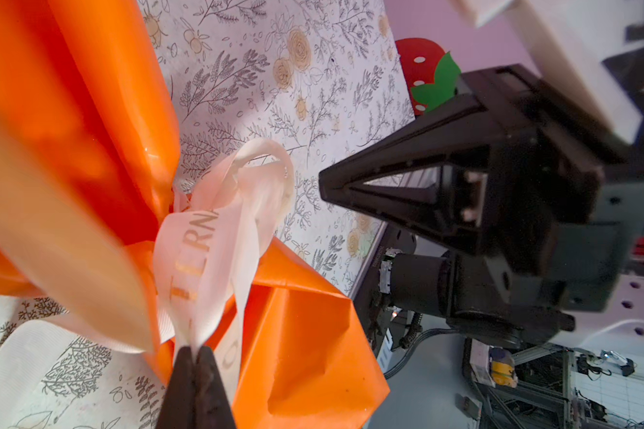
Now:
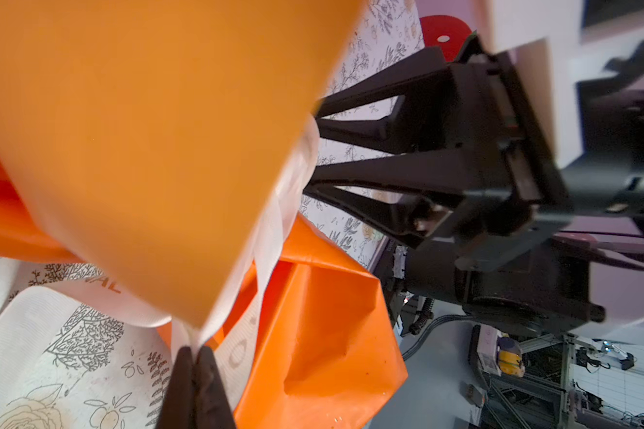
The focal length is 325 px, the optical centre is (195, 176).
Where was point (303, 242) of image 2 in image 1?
[277, 267]
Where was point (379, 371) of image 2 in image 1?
[358, 387]
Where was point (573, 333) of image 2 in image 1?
[554, 342]
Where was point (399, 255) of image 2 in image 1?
[384, 270]
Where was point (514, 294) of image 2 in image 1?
[492, 306]
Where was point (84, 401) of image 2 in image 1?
[73, 427]
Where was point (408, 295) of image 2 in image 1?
[395, 309]
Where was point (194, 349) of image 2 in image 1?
on the gripper
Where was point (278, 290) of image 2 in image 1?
[257, 314]
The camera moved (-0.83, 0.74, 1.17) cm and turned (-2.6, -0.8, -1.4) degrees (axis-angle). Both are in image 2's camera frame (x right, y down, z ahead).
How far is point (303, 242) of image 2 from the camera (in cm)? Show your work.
Match in image 1: (277, 267)
Lens distortion: small
Corrected for the turn = (277, 267) rotated by (2.6, 0.8, 1.4) degrees = (279, 254)
Parallax in x = 279 - 303 = -24 px
Pixels from centre = 279 - 195 = 84 px
Depth = (focal length · move right - pixels from centre · move ahead) / parallax = (325 · (-0.83) - 84 · 1.17) / (-24) = (-269.75 - 98.28) / (-24) = -368.03 / (-24) = 15.3 cm
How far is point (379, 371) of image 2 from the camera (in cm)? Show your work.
Match in image 1: (358, 387)
Lens distortion: small, but non-square pixels can throw off triangulation
Depth ≈ 19.1 cm
